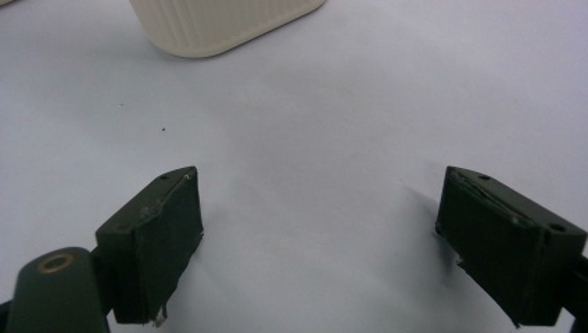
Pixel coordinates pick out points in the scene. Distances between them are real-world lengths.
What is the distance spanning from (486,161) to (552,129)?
3.4cm

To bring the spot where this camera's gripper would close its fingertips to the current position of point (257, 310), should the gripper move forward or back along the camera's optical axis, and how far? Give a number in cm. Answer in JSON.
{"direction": "back", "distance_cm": 2.2}

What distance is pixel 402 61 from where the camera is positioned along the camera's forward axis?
0.444ft

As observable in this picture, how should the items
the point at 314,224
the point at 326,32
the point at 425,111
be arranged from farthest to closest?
the point at 326,32 → the point at 425,111 → the point at 314,224

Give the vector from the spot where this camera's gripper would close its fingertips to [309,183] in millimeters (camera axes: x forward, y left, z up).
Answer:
(-4, 3, 0)

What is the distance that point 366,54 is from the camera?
5.40 inches

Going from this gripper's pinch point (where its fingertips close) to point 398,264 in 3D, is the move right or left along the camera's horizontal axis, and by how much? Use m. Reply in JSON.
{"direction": "right", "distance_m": 0.025}

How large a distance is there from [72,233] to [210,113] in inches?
2.51

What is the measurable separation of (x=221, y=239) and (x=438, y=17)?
5.75 inches

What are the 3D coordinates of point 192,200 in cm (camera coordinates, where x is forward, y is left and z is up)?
(8.2, 2.8, -0.9)

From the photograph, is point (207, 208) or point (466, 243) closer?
point (466, 243)

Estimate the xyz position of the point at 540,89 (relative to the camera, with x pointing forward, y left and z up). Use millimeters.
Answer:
(128, -106, 33)

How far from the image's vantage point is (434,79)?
13.1cm

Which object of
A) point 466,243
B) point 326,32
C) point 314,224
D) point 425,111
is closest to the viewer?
point 466,243

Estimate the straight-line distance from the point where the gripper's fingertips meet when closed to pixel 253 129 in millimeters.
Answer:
33

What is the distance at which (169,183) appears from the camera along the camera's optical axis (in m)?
0.077

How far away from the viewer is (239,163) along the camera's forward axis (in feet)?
0.369

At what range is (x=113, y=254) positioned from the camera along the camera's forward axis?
58 mm

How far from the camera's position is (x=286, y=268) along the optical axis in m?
0.095

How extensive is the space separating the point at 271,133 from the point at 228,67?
41 mm

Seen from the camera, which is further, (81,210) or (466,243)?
(81,210)

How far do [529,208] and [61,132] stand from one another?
0.155m

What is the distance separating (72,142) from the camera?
117 millimetres

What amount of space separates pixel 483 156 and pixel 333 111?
5.9 cm

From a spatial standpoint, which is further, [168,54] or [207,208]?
[168,54]

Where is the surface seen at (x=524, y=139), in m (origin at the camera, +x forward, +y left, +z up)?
(0.117, -0.090, 0.010)

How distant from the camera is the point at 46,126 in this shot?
0.395 feet
